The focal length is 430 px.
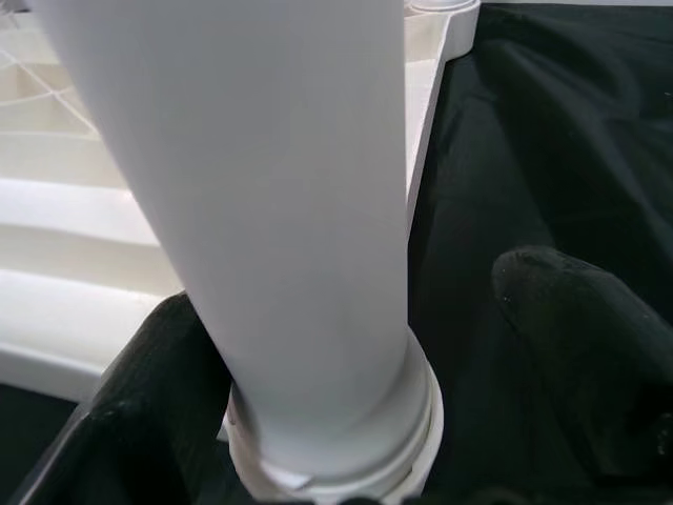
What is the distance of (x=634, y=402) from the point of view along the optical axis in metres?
0.060

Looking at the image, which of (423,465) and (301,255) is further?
(423,465)

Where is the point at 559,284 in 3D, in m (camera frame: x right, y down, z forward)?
(0.040, 0.007, 0.077)

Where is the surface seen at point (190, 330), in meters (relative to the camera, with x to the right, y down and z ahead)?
(-0.023, 0.013, 0.068)

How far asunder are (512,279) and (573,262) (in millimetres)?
12

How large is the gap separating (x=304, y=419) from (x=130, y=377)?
0.098 ft

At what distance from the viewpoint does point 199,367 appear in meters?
0.067

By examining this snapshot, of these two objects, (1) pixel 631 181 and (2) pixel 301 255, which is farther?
(1) pixel 631 181

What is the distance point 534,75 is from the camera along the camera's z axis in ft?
1.028

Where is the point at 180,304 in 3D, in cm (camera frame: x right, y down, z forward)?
(-2.7, 1.0, 7.2)

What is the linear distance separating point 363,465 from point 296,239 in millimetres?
47

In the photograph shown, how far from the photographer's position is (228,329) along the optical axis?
0.066m

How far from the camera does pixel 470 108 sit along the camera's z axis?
0.930ft

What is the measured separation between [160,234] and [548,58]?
1.217 feet

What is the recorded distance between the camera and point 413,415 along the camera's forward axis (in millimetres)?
82

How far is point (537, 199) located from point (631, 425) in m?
0.174

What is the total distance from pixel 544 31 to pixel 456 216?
0.876ft

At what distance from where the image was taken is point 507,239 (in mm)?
196

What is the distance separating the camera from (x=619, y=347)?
6.3 cm

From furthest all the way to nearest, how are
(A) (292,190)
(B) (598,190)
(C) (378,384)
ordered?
(B) (598,190)
(C) (378,384)
(A) (292,190)

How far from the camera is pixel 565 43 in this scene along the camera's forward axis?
13.89 inches

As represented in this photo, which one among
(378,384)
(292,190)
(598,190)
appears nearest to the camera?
(292,190)

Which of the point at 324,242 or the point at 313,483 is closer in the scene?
the point at 324,242
